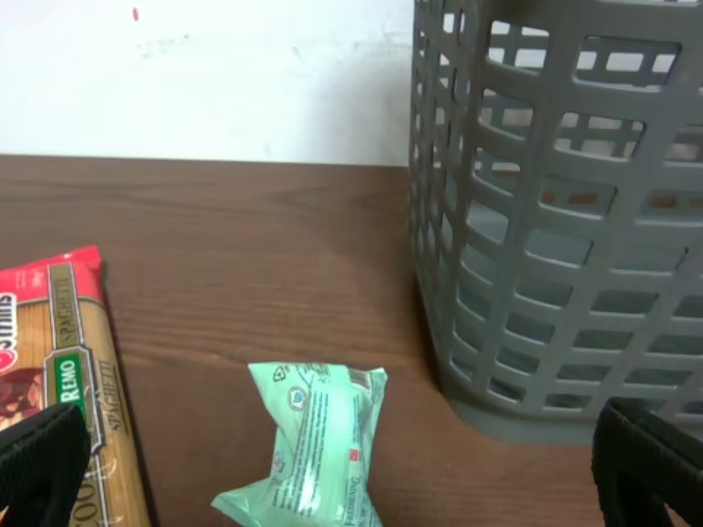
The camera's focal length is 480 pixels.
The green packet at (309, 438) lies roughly 136 millimetres from the fingertips.
